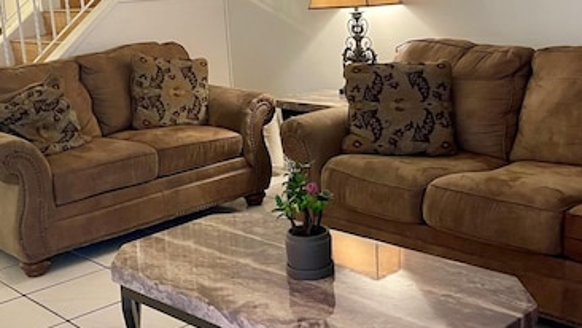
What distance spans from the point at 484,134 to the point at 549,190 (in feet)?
2.33

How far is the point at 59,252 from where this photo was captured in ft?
11.3

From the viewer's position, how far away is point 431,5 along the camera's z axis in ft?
12.6

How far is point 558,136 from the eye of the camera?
291 centimetres

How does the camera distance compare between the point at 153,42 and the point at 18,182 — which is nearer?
the point at 18,182

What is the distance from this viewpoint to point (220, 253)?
2210mm

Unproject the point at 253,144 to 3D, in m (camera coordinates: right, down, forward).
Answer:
(-0.21, -0.11, 4.07)

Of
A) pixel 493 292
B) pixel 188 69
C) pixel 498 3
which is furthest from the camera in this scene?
pixel 188 69

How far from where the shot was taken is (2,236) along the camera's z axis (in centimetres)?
342

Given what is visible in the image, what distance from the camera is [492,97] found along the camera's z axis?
3.16m

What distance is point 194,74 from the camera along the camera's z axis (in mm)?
4192

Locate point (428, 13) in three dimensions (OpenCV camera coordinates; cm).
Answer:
(72, -79, 386)

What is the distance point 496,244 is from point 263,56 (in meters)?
2.66

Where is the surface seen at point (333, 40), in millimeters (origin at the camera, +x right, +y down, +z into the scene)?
(251, -733, 4383)

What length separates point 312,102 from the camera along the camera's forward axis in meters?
3.78

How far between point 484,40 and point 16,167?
227 cm

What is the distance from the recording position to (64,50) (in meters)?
4.33

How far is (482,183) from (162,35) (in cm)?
274

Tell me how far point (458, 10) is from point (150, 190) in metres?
1.79

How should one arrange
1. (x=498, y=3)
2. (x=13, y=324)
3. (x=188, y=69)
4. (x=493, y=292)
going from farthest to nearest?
(x=188, y=69)
(x=498, y=3)
(x=13, y=324)
(x=493, y=292)

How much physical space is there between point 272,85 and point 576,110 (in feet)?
7.85

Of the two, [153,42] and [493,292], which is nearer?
[493,292]

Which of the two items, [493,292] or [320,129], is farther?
[320,129]
